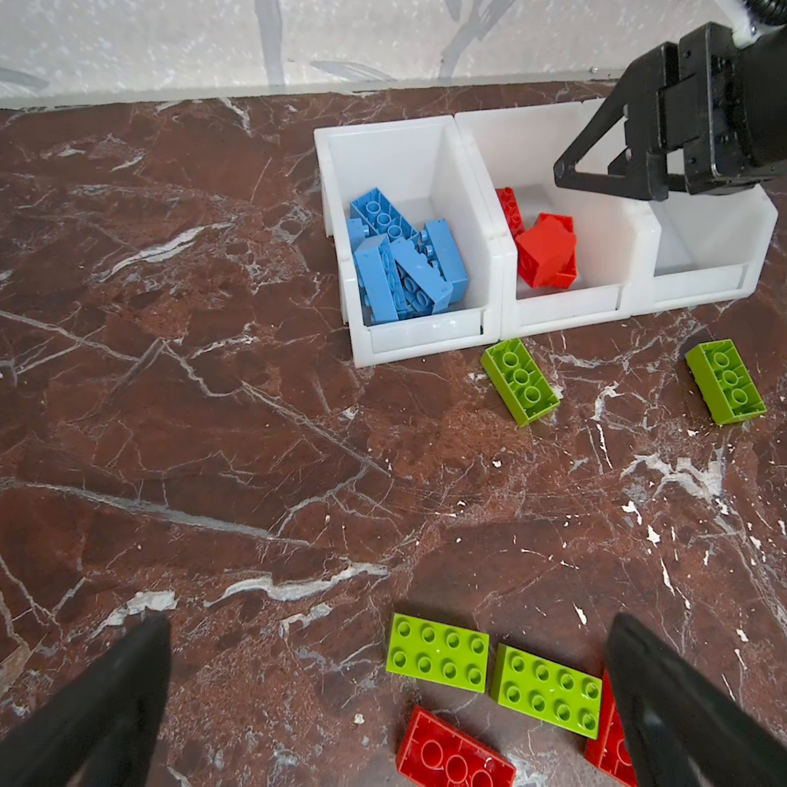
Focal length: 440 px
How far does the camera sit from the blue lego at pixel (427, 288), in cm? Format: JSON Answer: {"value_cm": 34.9}
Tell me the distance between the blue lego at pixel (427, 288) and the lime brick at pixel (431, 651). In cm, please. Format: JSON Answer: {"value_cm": 24.1}
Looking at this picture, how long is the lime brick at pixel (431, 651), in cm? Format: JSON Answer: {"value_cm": 6.3}
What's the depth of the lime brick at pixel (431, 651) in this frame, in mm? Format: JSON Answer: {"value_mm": 282}
